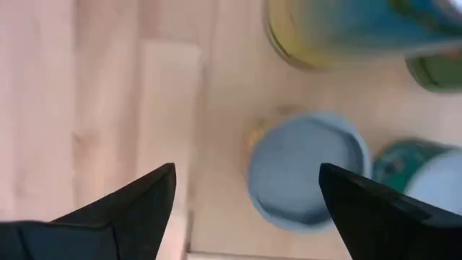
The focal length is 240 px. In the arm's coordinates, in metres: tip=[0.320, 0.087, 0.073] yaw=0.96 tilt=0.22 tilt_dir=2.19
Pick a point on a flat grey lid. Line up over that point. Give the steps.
Flat grey lid: pixel (307, 177)
Where the gripper would land: (242, 151)
Gap right in the image ≈ 0.040 m
Gap up in the image ≈ -0.015 m
Image right, in the arm's axes = (cos(yaw), sin(yaw)) = (cos(0.96), sin(0.96)) = (0.574, 0.819)
Image up, in the arm's axes = (-sin(yaw), cos(yaw)) = (-0.819, 0.574)
Move = gap right × image right + gap up × image up = 0.040 × (0.574, 0.819) + (-0.015) × (-0.819, 0.574) = (0.035, 0.024) m
Target = tip + move = (0.320, 0.087) + (0.035, 0.024) = (0.355, 0.111) m
Length of the move = √(0.035² + 0.024²) = 0.042 m
Already lined up (within 0.02 m)? 0.042 ≥ 0.02, so no
